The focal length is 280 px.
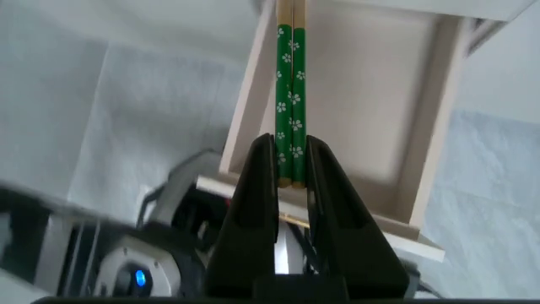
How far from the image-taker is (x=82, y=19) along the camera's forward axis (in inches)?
32.13

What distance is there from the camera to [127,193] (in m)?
1.177

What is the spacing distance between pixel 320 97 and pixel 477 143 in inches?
23.37

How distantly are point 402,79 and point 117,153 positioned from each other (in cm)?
112.0

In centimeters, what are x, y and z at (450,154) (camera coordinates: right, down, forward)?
(58.8, 0.6, 86.9)

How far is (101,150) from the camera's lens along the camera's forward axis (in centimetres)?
120.4

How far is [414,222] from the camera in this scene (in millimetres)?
456

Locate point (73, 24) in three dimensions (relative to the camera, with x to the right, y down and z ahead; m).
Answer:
(-0.639, -0.423, 0.909)

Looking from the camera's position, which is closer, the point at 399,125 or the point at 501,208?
the point at 399,125

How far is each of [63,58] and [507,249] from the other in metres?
1.650

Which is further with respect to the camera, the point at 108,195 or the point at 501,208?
the point at 108,195

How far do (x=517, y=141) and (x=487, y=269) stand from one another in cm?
40.4

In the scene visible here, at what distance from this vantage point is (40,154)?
3.564ft

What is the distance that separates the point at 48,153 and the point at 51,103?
207 millimetres

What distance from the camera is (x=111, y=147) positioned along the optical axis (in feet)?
3.911

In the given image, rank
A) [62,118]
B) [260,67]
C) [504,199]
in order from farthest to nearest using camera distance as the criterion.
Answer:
[62,118]
[504,199]
[260,67]

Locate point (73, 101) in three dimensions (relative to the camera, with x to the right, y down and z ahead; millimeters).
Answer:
(-794, -208, 1131)

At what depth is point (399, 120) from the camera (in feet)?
1.945

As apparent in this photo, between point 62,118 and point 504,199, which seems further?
point 62,118

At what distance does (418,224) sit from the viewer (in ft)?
1.445

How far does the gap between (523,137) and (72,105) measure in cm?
161.8

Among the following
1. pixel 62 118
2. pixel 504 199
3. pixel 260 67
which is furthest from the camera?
pixel 62 118

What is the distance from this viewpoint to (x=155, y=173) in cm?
114.2
